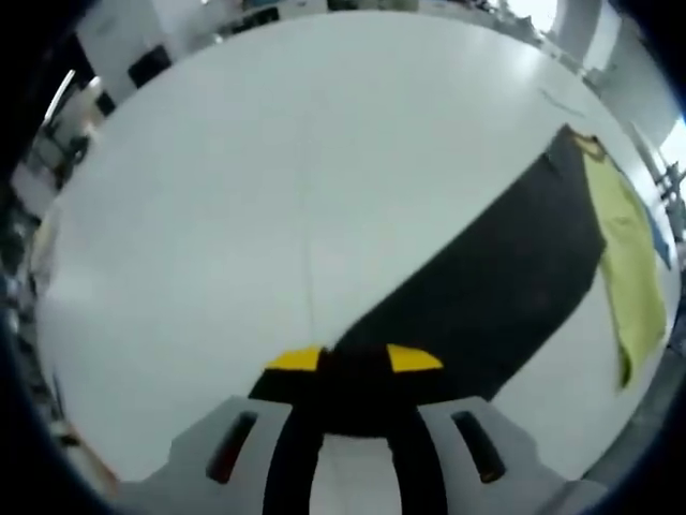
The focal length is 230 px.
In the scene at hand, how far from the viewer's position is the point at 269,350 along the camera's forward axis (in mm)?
132

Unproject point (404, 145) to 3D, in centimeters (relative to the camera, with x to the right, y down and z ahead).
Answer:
(4.7, -9.5, 18.4)

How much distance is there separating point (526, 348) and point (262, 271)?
7.91 inches

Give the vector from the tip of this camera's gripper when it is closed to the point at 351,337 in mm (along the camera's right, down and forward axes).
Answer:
(2, 1, 5)

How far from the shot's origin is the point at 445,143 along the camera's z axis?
0.608 feet

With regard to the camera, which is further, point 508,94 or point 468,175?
point 508,94

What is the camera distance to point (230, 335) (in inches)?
5.34

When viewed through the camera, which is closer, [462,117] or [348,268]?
[348,268]

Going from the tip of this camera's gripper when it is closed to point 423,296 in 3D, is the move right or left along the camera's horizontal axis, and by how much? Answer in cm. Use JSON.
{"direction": "right", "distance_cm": 4.8}

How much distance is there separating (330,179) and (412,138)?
0.087m

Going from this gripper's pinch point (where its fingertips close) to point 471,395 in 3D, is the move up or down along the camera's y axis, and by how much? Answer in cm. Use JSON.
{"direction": "down", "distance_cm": 4.3}

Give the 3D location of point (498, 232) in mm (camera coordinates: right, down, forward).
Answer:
(113, -15, 149)

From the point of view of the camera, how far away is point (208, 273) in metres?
0.152

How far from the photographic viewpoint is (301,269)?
150mm

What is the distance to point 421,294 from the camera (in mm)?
137

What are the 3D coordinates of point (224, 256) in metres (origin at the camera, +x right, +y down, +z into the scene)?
(-0.097, 0.004, 0.155)

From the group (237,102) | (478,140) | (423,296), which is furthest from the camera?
(237,102)

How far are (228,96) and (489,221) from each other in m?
0.364

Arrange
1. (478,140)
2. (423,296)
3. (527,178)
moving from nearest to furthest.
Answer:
(423,296) → (527,178) → (478,140)

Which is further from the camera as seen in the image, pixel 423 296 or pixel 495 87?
pixel 495 87

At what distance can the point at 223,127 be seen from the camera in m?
0.211

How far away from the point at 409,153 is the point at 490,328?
15.3 centimetres

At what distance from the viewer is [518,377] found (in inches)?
4.50

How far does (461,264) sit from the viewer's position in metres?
0.142

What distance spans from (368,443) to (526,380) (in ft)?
0.407

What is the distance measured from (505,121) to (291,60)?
33.6 centimetres

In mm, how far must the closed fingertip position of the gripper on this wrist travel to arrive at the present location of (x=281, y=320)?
46
